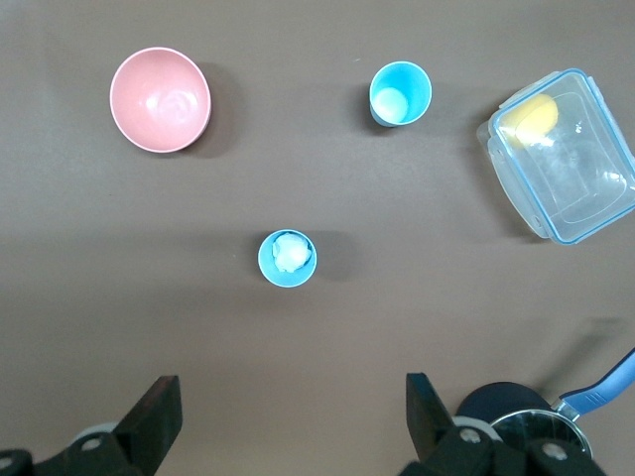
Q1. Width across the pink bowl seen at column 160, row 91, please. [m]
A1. Just about 0.131 m.

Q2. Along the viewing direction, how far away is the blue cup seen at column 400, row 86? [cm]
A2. Estimated at 53.2 cm.

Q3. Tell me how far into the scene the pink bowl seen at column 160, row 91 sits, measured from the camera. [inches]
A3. Around 21.1 in.

